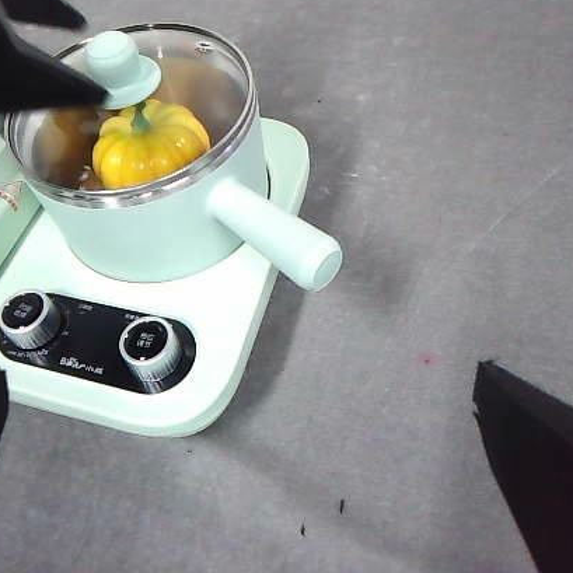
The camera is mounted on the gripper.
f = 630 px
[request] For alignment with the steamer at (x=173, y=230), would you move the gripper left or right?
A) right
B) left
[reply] B
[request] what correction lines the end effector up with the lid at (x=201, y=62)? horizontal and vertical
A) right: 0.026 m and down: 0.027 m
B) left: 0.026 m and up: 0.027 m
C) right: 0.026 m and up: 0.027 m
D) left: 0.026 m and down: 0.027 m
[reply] B
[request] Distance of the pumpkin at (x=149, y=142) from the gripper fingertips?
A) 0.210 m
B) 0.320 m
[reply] B
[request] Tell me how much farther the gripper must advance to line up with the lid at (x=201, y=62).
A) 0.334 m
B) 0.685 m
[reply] A
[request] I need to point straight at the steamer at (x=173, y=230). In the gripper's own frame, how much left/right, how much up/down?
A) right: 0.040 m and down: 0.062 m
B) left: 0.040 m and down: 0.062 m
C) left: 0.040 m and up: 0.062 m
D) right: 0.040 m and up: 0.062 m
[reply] B
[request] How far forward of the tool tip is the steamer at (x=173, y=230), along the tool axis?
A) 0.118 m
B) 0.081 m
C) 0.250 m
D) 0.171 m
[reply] C
